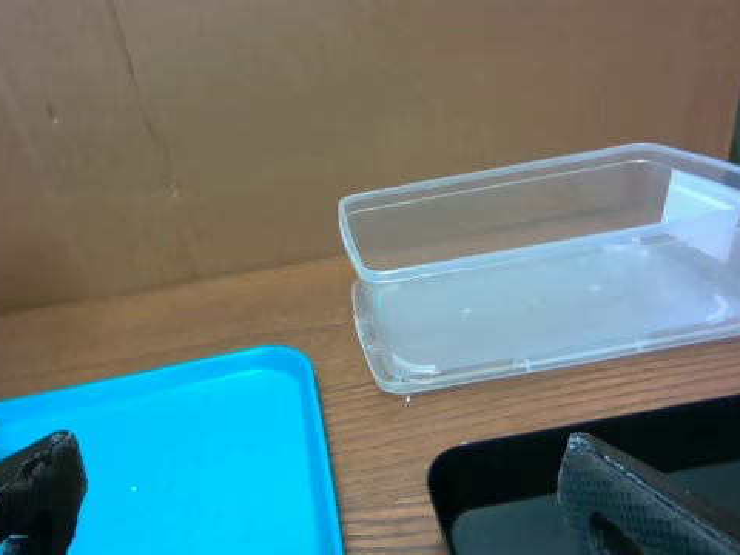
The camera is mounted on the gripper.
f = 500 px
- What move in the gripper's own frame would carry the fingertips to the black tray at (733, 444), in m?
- Right by 0.23 meters, then down by 0.13 meters, then forward by 0.14 meters.
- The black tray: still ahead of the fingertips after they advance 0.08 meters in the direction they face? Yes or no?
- Yes.
